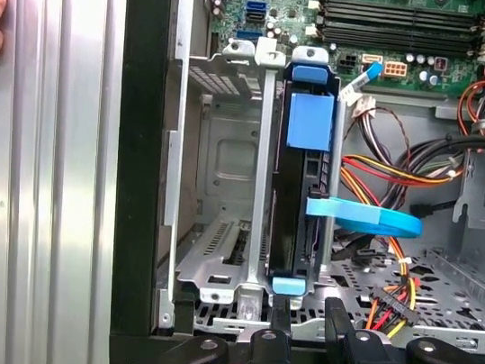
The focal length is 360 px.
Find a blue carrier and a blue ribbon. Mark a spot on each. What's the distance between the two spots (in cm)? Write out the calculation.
Blue carrier: pixel (310, 120), depth ~ 17.2 cm
Blue ribbon: pixel (364, 219), depth ~ 16.2 cm
Difference across the image ~ 5.2 cm
Depth difference = 17.2 - 16.2 = 1.0 cm
Total distance = sqrt(difference across the image**2 + depth difference**2) = sqrt(5.2**2 + 1.0**2) = 5.3 cm
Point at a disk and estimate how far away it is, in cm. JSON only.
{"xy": [297, 215], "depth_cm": 18.1}
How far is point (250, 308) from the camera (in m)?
0.182
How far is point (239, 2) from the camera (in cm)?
29.9
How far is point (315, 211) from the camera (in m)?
0.167
